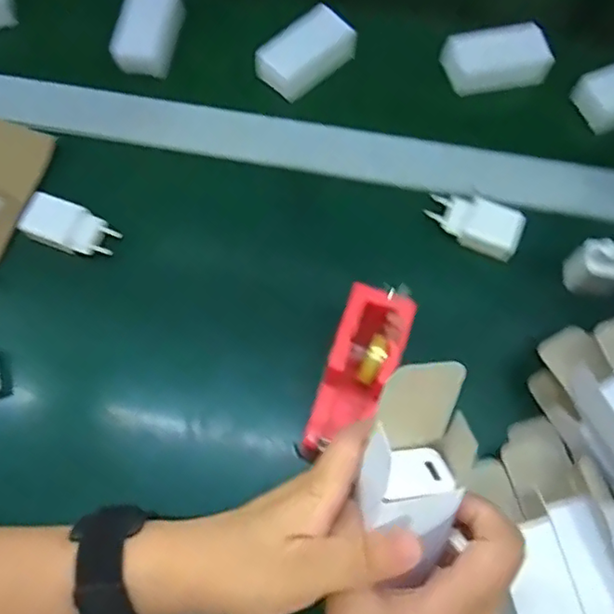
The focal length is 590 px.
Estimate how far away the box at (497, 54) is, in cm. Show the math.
Edges: (442, 68), (550, 50)
True span: about 10.8 cm
Span in the image = sqrt((550 - 442)^2 + (68 - 50)^2) = 109 px
Depth = focal length * true span / span in the image = 590 * 10.8 / 109 = 58.5 cm
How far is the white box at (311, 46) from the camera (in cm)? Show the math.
Edges: (264, 82), (345, 21)
True span: about 10.2 cm
Span in the image = sqrt((345 - 264)^2 + (82 - 21)^2) = 101 px
Depth = focal length * true span / span in the image = 590 * 10.2 / 101 = 59.6 cm
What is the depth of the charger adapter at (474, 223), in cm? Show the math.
Edges: (424, 210), (518, 244)
True span: about 9.0 cm
Span in the image = sqrt((518 - 424)^2 + (244 - 210)^2) = 100 px
Depth = focal length * true span / span in the image = 590 * 9.0 / 100 = 53.1 cm
